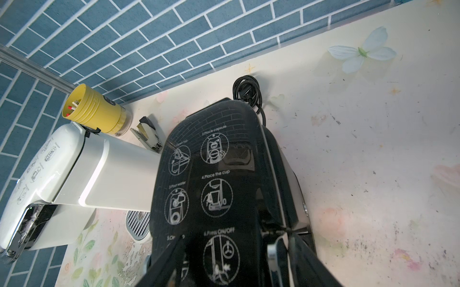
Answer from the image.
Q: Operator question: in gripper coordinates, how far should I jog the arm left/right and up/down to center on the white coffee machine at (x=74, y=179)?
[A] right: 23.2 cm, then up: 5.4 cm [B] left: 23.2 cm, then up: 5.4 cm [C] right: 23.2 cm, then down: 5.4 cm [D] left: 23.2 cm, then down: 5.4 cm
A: D
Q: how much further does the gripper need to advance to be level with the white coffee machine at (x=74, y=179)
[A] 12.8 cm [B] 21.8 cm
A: A
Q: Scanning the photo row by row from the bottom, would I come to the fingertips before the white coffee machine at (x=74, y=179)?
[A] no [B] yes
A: B
